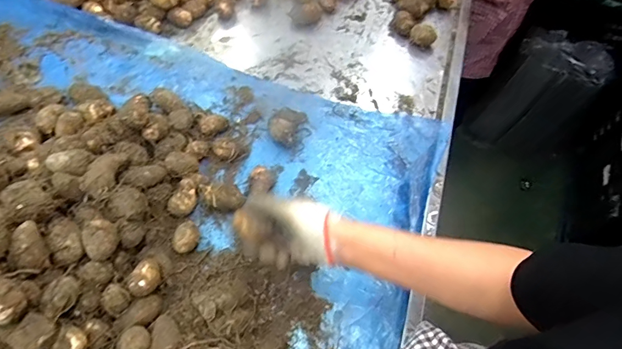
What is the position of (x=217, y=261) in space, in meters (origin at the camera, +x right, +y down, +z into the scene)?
(-0.130, 0.121, 0.576)

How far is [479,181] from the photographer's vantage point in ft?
4.753

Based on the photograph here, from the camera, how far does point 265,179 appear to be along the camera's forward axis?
623 mm

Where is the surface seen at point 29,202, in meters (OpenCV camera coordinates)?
(-0.317, 0.032, 0.468)

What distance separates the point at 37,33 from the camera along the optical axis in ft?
2.511

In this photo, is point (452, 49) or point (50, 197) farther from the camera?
point (452, 49)

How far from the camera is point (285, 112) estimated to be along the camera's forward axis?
682 millimetres

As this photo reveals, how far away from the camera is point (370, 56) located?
794 mm

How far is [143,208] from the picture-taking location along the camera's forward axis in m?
0.529

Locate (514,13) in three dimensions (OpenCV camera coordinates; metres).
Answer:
(0.457, -0.362, 0.934)

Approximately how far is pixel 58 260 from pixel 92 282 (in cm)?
4.8

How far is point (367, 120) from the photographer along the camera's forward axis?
0.716 m

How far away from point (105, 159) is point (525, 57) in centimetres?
118.1

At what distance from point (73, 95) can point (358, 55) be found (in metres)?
0.503

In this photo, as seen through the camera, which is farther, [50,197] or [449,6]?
[449,6]

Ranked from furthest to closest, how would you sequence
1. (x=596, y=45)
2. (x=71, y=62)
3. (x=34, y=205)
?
1. (x=596, y=45)
2. (x=71, y=62)
3. (x=34, y=205)

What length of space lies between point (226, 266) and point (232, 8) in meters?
0.515

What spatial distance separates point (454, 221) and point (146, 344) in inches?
48.38

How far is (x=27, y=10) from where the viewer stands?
780 mm

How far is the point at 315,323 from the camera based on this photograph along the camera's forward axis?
0.546 meters

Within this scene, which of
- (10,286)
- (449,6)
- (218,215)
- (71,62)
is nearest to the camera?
(10,286)

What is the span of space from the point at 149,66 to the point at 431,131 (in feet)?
1.686

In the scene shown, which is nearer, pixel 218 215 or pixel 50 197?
pixel 50 197
